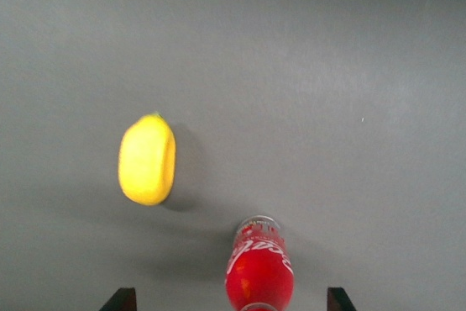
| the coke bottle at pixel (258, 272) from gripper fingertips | 53 millimeters |
